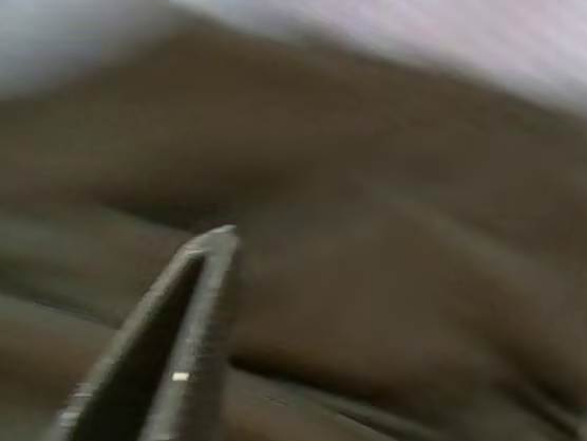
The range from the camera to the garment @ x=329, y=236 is 227 mm.
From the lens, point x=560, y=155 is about 233 mm away.
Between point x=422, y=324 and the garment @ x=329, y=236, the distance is 45 mm.
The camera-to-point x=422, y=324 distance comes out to 232 mm.
